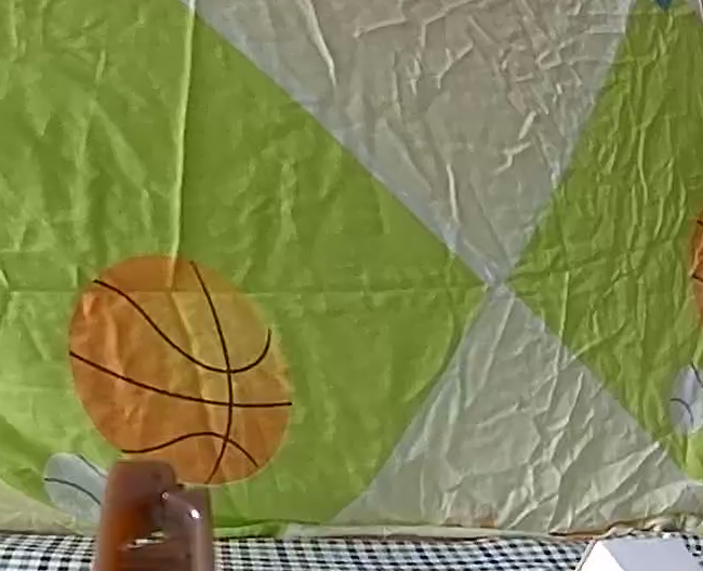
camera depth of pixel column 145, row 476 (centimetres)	13.0
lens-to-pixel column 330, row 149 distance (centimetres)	47.4
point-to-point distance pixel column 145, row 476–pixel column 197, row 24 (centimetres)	39.3
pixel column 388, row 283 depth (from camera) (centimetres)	48.9
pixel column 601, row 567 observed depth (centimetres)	15.1
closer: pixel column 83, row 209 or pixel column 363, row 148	pixel column 83, row 209
